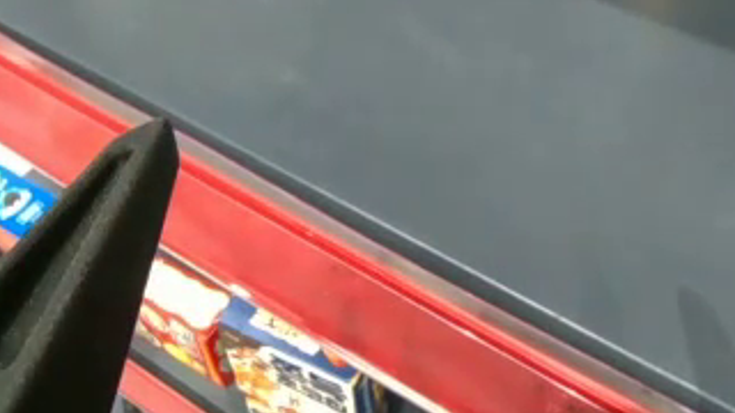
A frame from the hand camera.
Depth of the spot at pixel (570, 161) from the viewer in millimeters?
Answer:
258 mm
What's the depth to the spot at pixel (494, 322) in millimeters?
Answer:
232 mm
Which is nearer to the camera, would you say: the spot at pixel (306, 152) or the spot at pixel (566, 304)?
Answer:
The spot at pixel (566, 304)
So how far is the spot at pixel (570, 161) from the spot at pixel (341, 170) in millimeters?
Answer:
80 mm
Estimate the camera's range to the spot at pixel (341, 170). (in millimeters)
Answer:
259 mm
